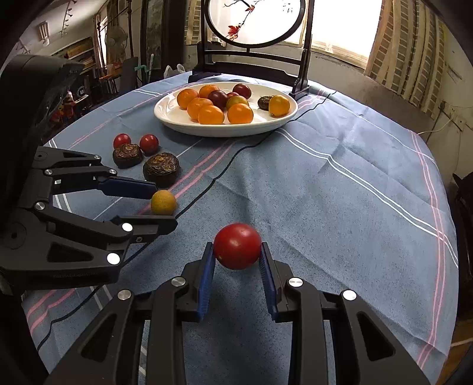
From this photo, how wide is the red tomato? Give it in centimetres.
Around 3.0 cm across.

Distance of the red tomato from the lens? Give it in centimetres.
Its depth is about 10.6 cm.

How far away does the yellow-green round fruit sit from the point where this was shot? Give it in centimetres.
That's 15.5 cm.

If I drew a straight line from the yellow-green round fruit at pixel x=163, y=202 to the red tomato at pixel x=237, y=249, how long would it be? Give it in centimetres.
My estimate is 8.7 cm.

